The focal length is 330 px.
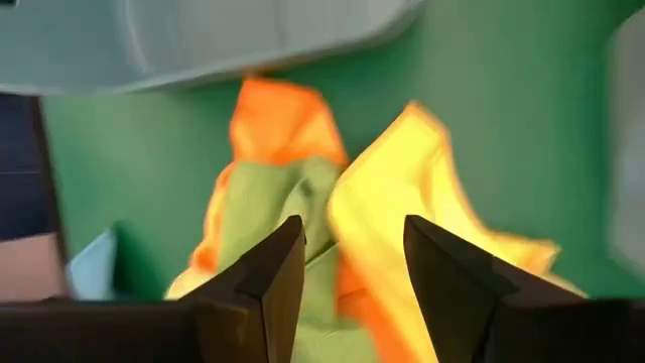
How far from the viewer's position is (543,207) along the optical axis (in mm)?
240

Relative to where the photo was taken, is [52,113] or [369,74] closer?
[369,74]

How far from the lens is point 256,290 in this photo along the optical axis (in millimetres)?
60

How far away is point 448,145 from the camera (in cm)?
24.6

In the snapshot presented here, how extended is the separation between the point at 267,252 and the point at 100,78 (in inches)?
9.23

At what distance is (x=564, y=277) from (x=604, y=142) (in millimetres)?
102

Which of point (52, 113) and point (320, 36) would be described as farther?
point (52, 113)

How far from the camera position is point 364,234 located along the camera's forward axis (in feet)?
0.709

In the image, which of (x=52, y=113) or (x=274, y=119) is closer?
(x=274, y=119)

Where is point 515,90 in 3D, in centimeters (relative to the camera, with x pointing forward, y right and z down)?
(23.5, 14.1, -6.7)

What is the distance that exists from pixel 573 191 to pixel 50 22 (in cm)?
38.1

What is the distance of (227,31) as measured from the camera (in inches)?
10.30

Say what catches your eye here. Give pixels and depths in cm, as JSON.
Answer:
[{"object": "yellow towel", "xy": [404, 202], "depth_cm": 21.5}]

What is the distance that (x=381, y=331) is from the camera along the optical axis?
0.247 m

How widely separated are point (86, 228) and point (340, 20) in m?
0.298

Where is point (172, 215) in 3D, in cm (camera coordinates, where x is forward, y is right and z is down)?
(29.2, -13.3, 3.0)

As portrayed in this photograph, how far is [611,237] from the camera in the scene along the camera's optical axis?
0.767 feet

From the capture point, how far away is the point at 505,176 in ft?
0.794
